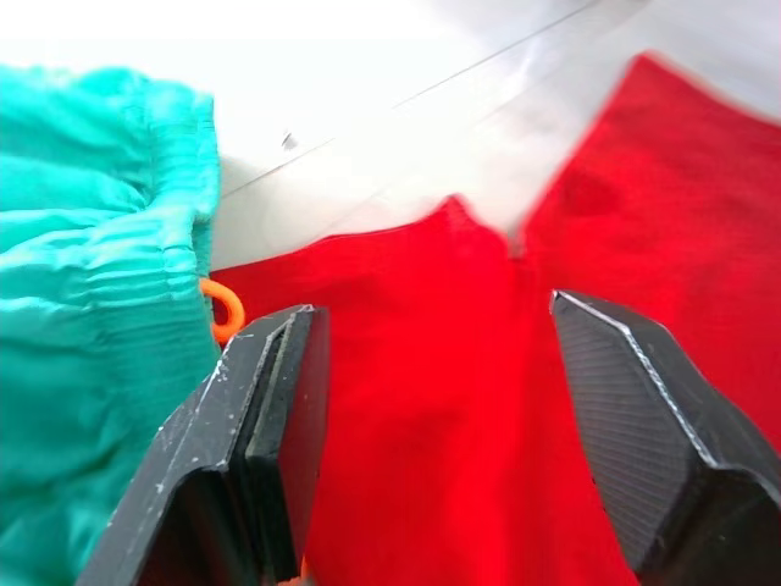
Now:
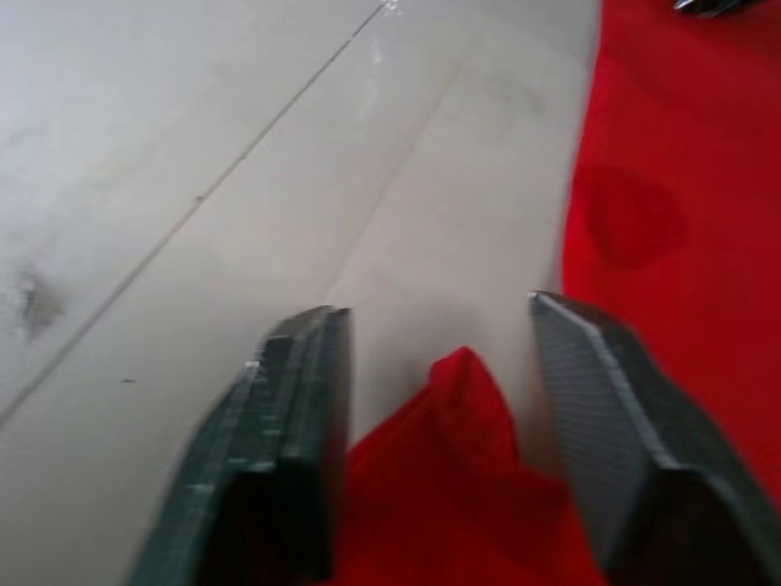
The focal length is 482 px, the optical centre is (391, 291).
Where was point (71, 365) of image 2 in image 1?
[300, 163]
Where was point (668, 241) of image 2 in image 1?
[608, 203]
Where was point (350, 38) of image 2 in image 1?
[454, 75]
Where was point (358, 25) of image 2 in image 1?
[460, 69]
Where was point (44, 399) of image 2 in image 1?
[289, 171]
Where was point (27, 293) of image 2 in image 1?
[286, 137]
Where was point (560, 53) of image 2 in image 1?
[580, 105]
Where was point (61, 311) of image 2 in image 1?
[299, 146]
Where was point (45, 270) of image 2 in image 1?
[294, 131]
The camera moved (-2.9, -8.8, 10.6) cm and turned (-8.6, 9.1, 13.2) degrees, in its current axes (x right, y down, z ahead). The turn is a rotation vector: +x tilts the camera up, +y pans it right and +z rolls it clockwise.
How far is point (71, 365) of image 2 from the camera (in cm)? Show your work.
In image 1: (300, 163)
Lens distortion: small
Without the rotation = (300, 163) rotated by (8.6, -9.1, -13.2) degrees = (172, 110)
Parallax in y = 110 - 365 = -255 px
Pixels from centre = 110 - 291 = -181 px
Depth = (focal length × move down - pixels from centre × move ahead) / parallax = (482 × (-8.8) - (-181) × 10.6) / (-255) = (-4241.6 - (-1918.6)) / (-255) = -2323 / (-255) = 9.1 cm
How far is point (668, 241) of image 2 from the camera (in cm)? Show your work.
In image 1: (608, 203)
Lens distortion: small
Without the rotation = (608, 203) rotated by (8.6, -9.1, -13.2) degrees = (496, 94)
Parallax in x = 496 - 668 = -172 px
Pixels from centre = 496 - 391 = 105 px
Depth = (focal length × move right - pixels from centre × move ahead) / parallax = (482 × (-2.9) - 105 × 10.6) / (-172) = (-1397.8 - 1113) / (-172) = -2510.8 / (-172) = 14.6 cm
